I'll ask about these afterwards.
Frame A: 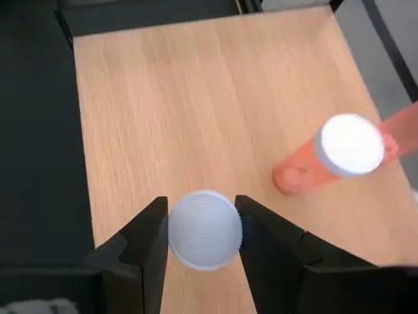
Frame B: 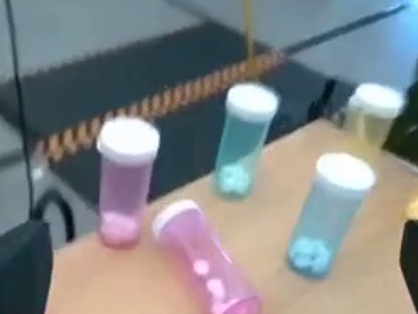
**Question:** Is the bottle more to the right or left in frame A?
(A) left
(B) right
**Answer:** B

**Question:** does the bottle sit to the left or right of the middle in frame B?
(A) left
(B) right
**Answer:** B

